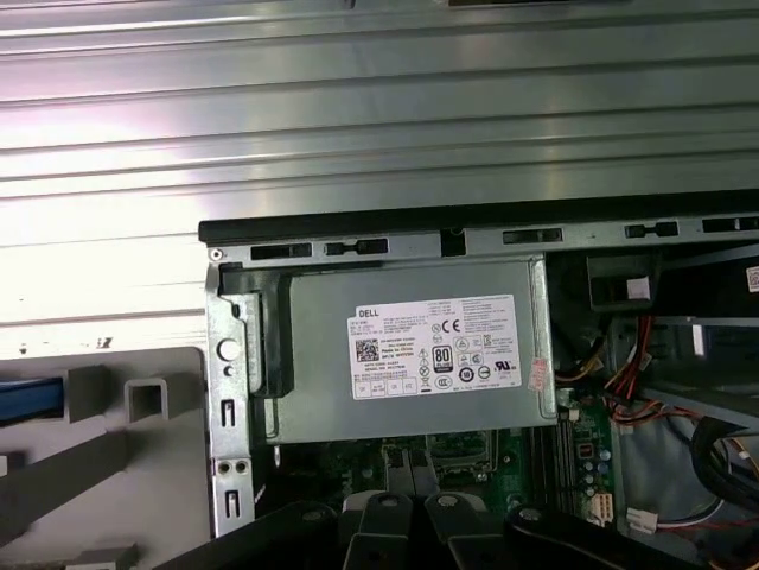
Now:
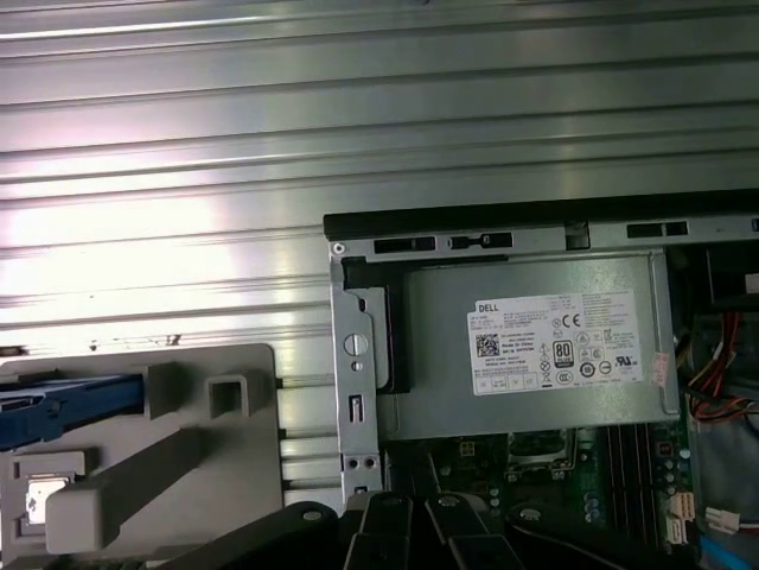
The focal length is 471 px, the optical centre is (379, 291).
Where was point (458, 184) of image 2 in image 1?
[387, 188]
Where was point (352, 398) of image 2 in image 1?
[225, 403]
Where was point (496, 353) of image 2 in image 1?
[375, 358]
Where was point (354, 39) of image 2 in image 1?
[285, 43]
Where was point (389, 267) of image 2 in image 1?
[265, 273]
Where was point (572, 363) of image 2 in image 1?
[451, 369]
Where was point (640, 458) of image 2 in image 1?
[562, 461]
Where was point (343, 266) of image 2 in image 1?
[220, 272]
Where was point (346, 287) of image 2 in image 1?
[221, 293]
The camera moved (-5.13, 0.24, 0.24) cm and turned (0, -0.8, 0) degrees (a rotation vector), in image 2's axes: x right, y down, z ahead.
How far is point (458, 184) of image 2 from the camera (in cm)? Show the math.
Match in image 1: (387, 188)
Lens distortion: small
With the camera's turn undone = (387, 188) rotated by (0, 0.8, 0) degrees = (394, 188)
Parallax in x = 394 - 458 = -64 px
Pixels from centre = 394 - 379 = 15 px
Depth = (focal length * move right - pixels from centre * move ahead) / parallax = (471 * (-5.13) - 15 * 0.24) / (-64) = (-2416.23 - 3.6) / (-64) = -2419.83 / (-64) = 37.8 cm
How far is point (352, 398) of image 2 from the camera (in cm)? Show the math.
Match in image 1: (225, 403)
Lens distortion: small
With the camera's turn undone = (225, 403) rotated by (0, 0.8, 0) degrees = (232, 403)
Parallax in x = 232 - 352 = -120 px
Pixels from centre = 232 - 379 = -147 px
Depth = (focal length * move right - pixels from centre * move ahead) / parallax = (471 * (-5.13) - (-147) * 0.24) / (-120) = (-2416.23 - (-35.28)) / (-120) = -2380.95 / (-120) = 19.8 cm
